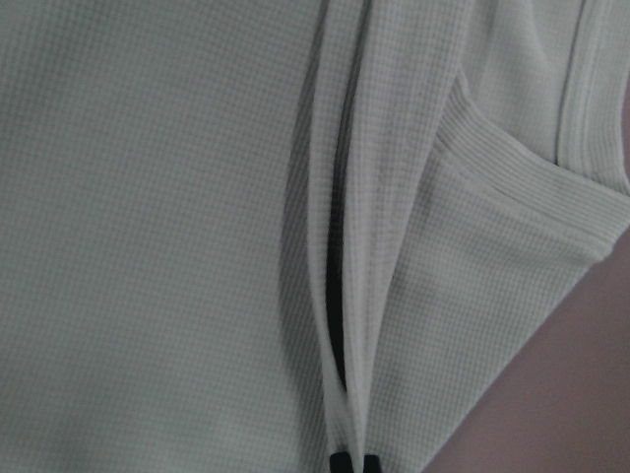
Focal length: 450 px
depth of the spot at column 281, row 261
159 millimeters.

Has the spot at column 392, row 419 got more than 320 millimeters of space between it and the camera?
No.

i need the depth for the spot at column 409, row 29
149 millimeters.

I'm wondering how far the spot at column 148, row 322 is from the spot at column 392, row 419.
96 millimeters.

Kindly provide the distance between the spot at column 441, row 411 and the spot at column 235, row 122.
129 millimeters.

